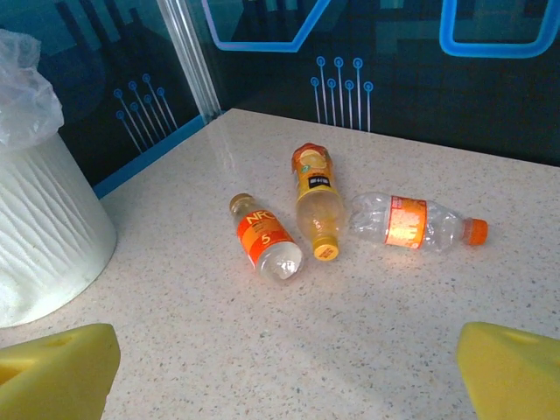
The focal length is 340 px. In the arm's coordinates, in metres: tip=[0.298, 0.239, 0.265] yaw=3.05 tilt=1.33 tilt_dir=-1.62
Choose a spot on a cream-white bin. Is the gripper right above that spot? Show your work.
Cream-white bin: pixel (44, 227)
Going straight down, the gripper lands: below the picture
Error right in the picture ≈ -0.318 m
Error up in the picture ≈ 0.253 m
Picture right, in the arm's axes = (cos(yaw), sin(yaw)) = (cos(3.05), sin(3.05)) = (-0.996, 0.091)
Picture up, in the arm's axes = (-sin(yaw), cos(yaw)) = (-0.091, -0.996)
Move = error right × picture right + error up × picture up = -0.318 × (-0.996, 0.091) + 0.253 × (-0.091, -0.996) = (0.294, -0.281) m
Goal = tip + move = (0.298, 0.239) + (0.294, -0.281) = (0.592, -0.042) m
Distance to move = √(0.294² + (-0.281)²) = 0.407 m
Lined up (within 0.02 m)? 0.407 ≥ 0.02, so no
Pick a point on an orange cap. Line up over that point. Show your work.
Orange cap: pixel (476, 232)
Going straight down, the gripper lands: below the picture
Error right in the picture ≈ 0.182 m
Error up in the picture ≈ 0.232 m
Picture right, in the arm's axes = (cos(yaw), sin(yaw)) = (cos(3.05), sin(3.05)) = (-0.996, 0.091)
Picture up, in the arm's axes = (-sin(yaw), cos(yaw)) = (-0.091, -0.996)
Move = error right × picture right + error up × picture up = 0.182 × (-0.996, 0.091) + 0.232 × (-0.091, -0.996) = (-0.202, -0.215) m
Goal = tip + move = (0.298, 0.239) + (-0.202, -0.215) = (0.096, 0.024) m
Distance to move = √((-0.202)² + (-0.215)²) = 0.295 m
Lined up already (within 0.02 m)? 0.295 ≥ 0.02, so no
